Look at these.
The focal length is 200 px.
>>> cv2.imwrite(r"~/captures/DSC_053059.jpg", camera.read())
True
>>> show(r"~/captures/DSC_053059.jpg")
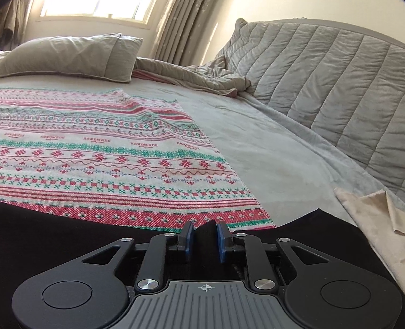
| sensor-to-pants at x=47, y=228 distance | 9.9 cm. |
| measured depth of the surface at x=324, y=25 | 65.1 cm. |
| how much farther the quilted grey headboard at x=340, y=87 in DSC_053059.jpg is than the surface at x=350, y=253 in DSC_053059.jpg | 41.3 cm. |
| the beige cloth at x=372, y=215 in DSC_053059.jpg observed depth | 28.2 cm. |
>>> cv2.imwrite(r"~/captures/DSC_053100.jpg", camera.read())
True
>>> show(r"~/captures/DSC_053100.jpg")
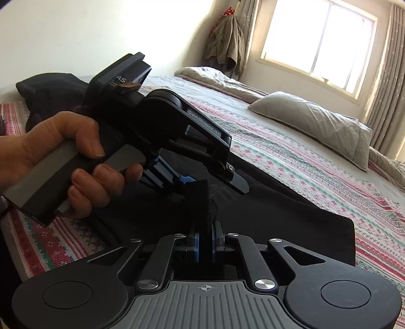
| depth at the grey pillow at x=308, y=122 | 77.9 cm. |
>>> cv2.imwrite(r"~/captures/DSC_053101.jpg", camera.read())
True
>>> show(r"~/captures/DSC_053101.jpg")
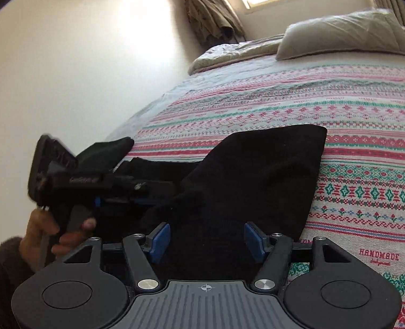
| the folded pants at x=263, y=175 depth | 18.5 cm. |
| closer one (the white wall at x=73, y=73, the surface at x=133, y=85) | The white wall at x=73, y=73. |
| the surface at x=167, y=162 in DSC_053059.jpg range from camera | 24.2 cm. |
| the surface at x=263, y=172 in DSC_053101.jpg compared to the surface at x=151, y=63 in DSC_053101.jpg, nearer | The surface at x=263, y=172 in DSC_053101.jpg. |
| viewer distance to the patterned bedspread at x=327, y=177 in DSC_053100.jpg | 43.7 cm. |
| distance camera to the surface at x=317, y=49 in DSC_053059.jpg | 67.6 cm. |
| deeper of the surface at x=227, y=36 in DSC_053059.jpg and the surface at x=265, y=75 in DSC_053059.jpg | The surface at x=227, y=36 in DSC_053059.jpg. |
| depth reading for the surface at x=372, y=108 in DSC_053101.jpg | 22.8 cm. |
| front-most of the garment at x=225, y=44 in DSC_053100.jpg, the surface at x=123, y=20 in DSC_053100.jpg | The surface at x=123, y=20 in DSC_053100.jpg. |
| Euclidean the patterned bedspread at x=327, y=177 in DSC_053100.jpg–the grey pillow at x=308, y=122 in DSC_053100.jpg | 43.3 cm. |
